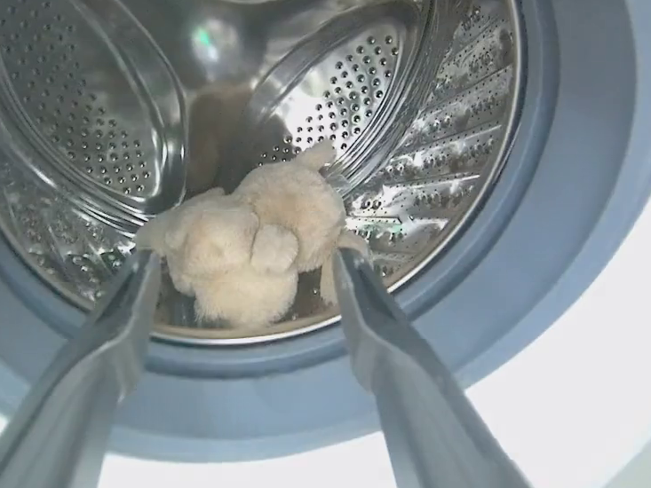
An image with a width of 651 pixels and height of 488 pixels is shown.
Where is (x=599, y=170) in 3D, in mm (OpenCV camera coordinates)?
(134, -36, 232)

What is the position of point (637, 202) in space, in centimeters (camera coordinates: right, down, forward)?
(14.3, -1.9, 21.9)

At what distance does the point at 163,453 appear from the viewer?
0.240m

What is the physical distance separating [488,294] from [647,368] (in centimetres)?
11.3

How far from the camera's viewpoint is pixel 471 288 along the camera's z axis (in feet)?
0.980

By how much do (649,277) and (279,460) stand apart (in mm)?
235

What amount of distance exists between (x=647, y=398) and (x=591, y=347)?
0.290 feet

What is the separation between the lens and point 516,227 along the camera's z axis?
0.284 m

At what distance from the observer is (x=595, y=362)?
287 millimetres

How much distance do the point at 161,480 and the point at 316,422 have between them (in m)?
0.105

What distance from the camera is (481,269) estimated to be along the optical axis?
0.976 feet

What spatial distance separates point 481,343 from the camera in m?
0.277

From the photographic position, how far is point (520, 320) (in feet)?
0.875

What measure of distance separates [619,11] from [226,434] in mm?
278

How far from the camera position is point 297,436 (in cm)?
26.8

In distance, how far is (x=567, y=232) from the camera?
0.255 meters

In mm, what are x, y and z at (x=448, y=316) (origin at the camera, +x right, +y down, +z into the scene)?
(79, 47, 299)
